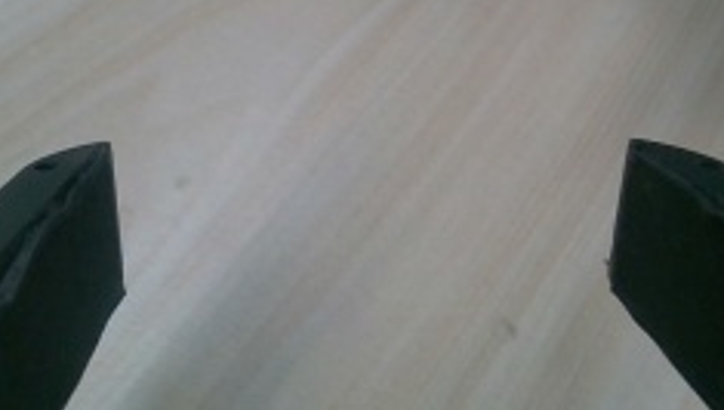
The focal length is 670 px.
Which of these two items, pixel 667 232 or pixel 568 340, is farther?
pixel 568 340

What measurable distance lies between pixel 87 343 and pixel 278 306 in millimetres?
74

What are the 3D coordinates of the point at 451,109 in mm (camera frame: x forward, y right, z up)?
(192, 25, 28)

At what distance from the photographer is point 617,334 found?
176 mm

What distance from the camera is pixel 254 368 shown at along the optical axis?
15.1cm

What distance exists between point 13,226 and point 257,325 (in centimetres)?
8.9

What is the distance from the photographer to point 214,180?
16.6 cm

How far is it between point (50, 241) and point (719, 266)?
0.08 meters

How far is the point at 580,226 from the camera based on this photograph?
0.19m

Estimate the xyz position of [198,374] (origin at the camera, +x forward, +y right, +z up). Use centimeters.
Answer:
(14.7, -3.6, -3.7)

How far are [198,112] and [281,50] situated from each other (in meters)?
0.03

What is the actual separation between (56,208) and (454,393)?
0.11 metres

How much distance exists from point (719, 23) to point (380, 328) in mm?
166

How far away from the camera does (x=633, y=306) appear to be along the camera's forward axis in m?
0.10

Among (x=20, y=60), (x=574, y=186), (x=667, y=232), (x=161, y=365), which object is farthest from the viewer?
(x=574, y=186)

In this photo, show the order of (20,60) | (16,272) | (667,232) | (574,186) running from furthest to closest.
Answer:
(574,186) > (20,60) > (667,232) > (16,272)

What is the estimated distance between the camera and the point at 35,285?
0.229 feet

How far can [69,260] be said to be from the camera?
7.9cm

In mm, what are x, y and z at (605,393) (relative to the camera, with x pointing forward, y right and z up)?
(169, 57, -44)

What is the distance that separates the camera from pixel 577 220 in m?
0.19

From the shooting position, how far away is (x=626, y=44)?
220mm

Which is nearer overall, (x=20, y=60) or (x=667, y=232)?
(x=667, y=232)

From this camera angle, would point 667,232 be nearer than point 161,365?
Yes
